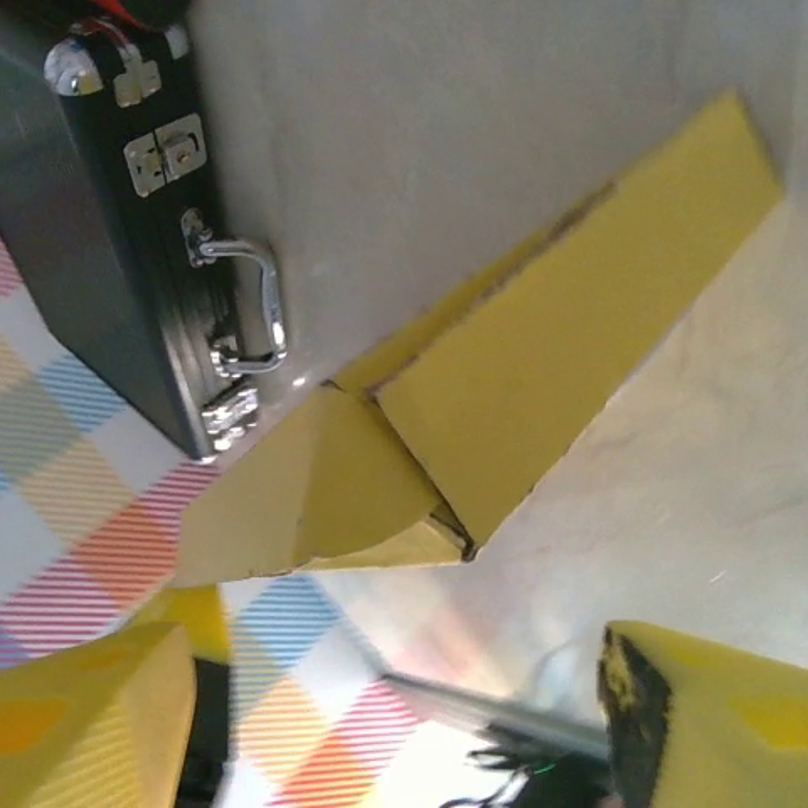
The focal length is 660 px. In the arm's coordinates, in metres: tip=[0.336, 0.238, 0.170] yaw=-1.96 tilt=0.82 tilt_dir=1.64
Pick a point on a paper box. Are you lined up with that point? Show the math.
Paper box: at (403, 462)
Spot straight below the gripper: (612, 429)
Offset right in the image: about -0.019 m
Offset up in the image: about 0.009 m (measured parallel to the ground, though from here the point appears below the landing spot)
Image right, in the arm's axes = (cos(yaw), sin(yaw)) = (cos(-1.96), sin(-1.96)) = (-0.379, -0.925)
Image up, in the arm's axes = (-sin(yaw), cos(yaw)) = (0.925, -0.379)
Move = offset right * image right + offset up * image up = -0.019 * (-0.379, -0.925) + 0.009 * (0.925, -0.379) = (0.016, 0.014) m
New position = tip + move = (0.336, 0.238) + (0.016, 0.014) = (0.352, 0.252) m
Length of the move = sqrt(0.016^2 + 0.014^2) = 0.021 m
Lined up (within 0.02 m)? 0.021 >= 0.02, so no
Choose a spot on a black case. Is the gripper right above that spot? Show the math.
Black case: at (66, 108)
Spot straight below the gripper: (612, 429)
Offset right in the image: about -0.257 m
Offset up in the image: about -0.010 m (measured parallel to the ground, though from here the point appears above the landing spot)
Image right, in the arm's axes = (cos(yaw), sin(yaw)) = (cos(-1.96), sin(-1.96)) = (-0.379, -0.925)
Image up, in the arm's axes = (-sin(yaw), cos(yaw)) = (0.925, -0.379)
Move = offset right * image right + offset up * image up = -0.257 * (-0.379, -0.925) + (-0.010) * (0.925, -0.379) = (0.088, 0.242) m
New position = tip + move = (0.336, 0.238) + (0.088, 0.242) = (0.424, 0.480) m
Length of the move = sqrt(0.088^2 + 0.242^2) = 0.258 m
Lined up (within 0.02 m)? 0.258 >= 0.02, so no
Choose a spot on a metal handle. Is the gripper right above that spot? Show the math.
Metal handle: at (206, 251)
Spot straight below the gripper: (612, 429)
Offset right in the image: about -0.248 m
Offset up in the image: about -0.094 m (measured parallel to the ground, though from here the point appears above the landing spot)
Image right, in the arm's axes = (cos(yaw), sin(yaw)) = (cos(-1.96), sin(-1.96)) = (-0.379, -0.925)
Image up, in the arm's axes = (-sin(yaw), cos(yaw)) = (0.925, -0.379)
Move = offset right * image right + offset up * image up = -0.248 * (-0.379, -0.925) + (-0.094) * (0.925, -0.379) = (0.007, 0.265) m
New position = tip + move = (0.336, 0.238) + (0.007, 0.265) = (0.343, 0.503) m
Length of the move = sqrt(0.007^2 + 0.265^2) = 0.265 m
Lined up (within 0.02 m)? 0.265 >= 0.02, so no
